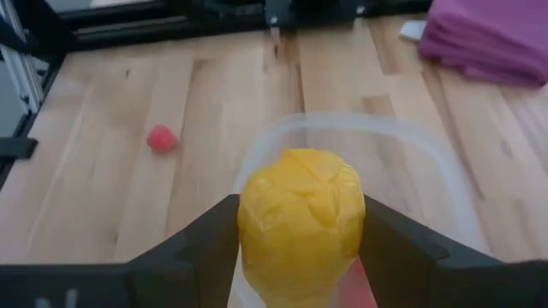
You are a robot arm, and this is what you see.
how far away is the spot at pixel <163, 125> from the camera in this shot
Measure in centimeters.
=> It's 29.3cm away.
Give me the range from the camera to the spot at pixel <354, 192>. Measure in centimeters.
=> About 9.1cm.
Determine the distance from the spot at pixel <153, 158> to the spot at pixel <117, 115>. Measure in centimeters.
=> It's about 8.7cm.
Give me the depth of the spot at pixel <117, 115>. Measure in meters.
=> Somewhere near 0.334m.
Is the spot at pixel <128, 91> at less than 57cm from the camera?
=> yep
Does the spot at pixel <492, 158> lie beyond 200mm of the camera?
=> yep
